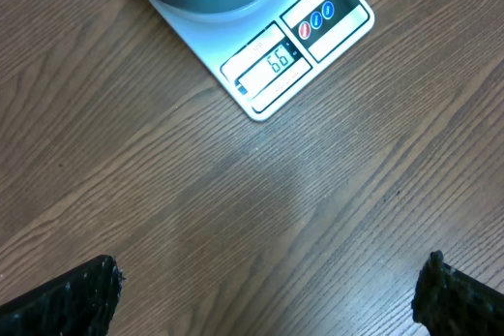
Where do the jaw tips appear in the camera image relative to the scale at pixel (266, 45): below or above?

Below

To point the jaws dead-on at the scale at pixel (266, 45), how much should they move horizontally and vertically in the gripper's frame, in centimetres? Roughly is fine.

left 1, then up 4

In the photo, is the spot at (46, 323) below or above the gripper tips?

Below

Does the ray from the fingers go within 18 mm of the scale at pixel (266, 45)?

No

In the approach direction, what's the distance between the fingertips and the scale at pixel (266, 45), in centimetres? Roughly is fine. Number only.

23

